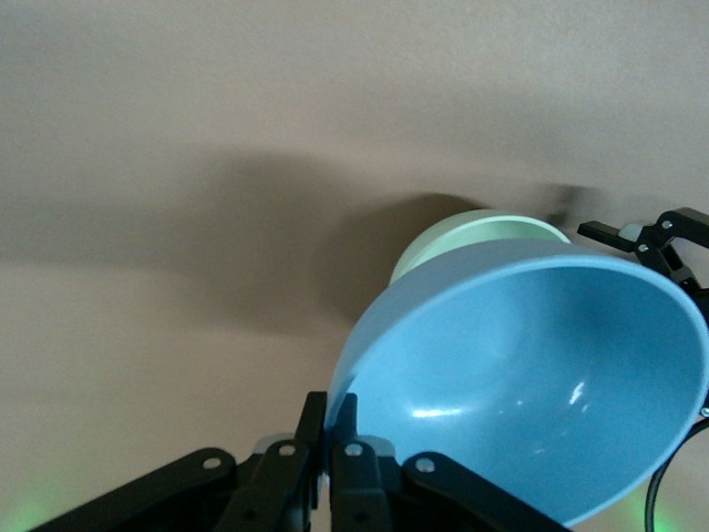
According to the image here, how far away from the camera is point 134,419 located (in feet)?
1.181

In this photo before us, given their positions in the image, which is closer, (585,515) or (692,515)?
(585,515)

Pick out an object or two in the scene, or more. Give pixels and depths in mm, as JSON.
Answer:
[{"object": "blue bowl", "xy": [532, 376], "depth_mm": 191}]

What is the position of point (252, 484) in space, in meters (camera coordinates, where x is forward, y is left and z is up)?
(0.096, 0.024, -0.048)

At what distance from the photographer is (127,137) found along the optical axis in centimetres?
25.3

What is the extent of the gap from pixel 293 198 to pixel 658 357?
21.5cm

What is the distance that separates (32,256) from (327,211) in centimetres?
19.7

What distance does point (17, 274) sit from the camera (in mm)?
285

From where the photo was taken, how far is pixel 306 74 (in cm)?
24.9

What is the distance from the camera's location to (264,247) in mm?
298

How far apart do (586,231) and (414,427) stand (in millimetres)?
194

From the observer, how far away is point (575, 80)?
0.883ft

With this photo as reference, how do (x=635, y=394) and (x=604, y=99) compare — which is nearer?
(x=635, y=394)

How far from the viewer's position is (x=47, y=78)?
0.234 meters

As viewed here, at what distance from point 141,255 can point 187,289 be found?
39 mm

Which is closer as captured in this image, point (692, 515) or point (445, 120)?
point (445, 120)

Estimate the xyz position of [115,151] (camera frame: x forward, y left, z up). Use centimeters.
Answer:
(25.6, 14.6, 7.2)

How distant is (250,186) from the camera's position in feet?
0.907
